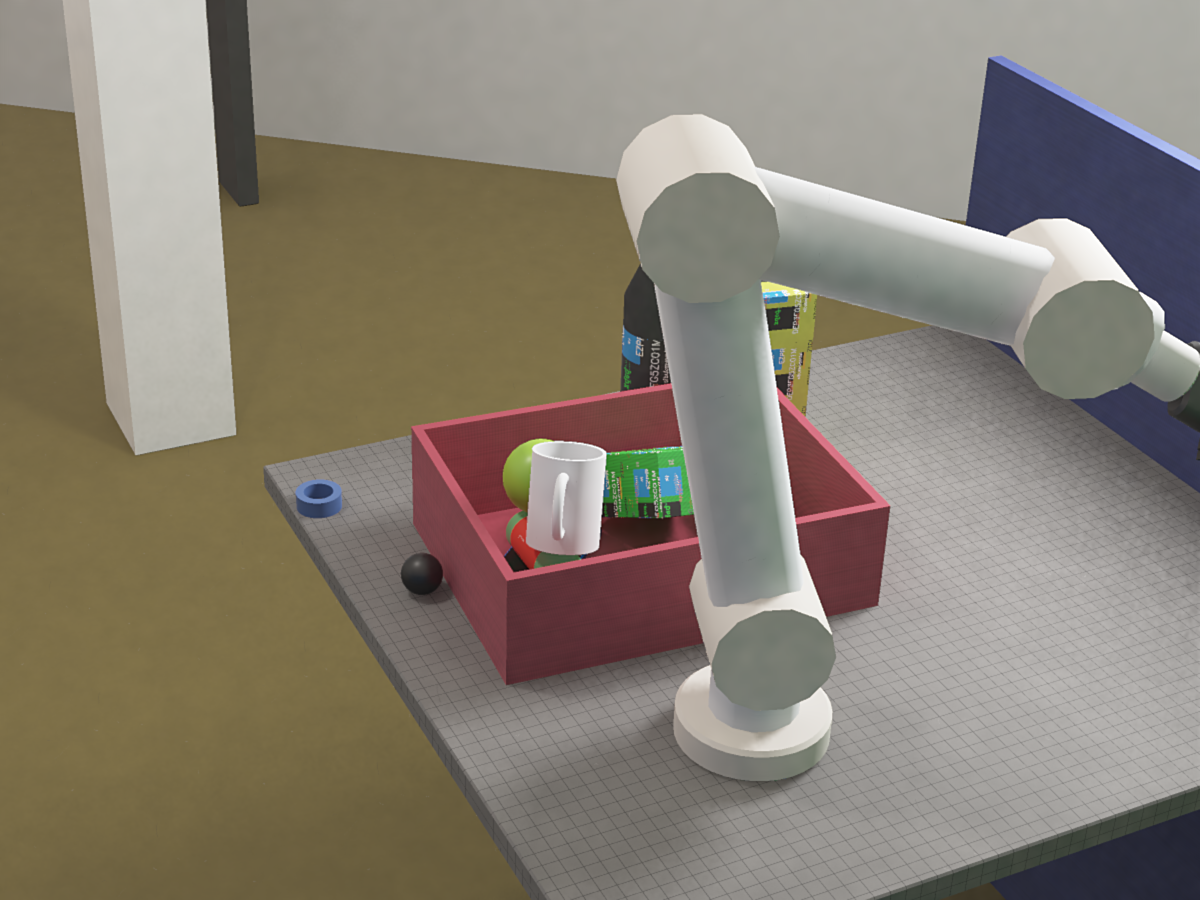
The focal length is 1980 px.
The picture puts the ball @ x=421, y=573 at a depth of 2.0 metres.
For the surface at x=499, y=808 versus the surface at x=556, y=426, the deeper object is the surface at x=556, y=426.
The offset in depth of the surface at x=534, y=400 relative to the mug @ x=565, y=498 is 2.0 metres.
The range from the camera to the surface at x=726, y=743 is 1.8 metres.
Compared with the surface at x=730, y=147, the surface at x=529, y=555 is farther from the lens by 0.4 metres.
